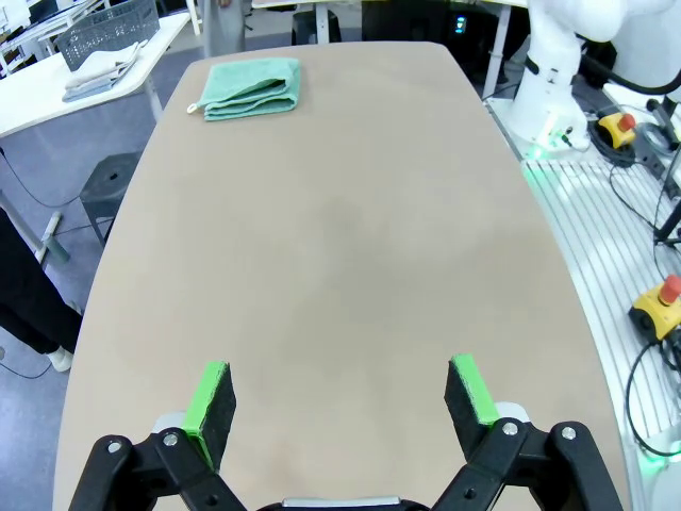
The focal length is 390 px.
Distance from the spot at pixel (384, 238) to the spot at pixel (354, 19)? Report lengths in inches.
125.6
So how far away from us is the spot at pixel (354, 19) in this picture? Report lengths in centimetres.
287.9
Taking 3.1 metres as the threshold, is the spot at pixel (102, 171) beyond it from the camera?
no
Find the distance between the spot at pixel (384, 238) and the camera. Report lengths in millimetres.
454
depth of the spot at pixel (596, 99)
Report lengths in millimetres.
2450
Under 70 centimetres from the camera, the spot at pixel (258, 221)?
yes
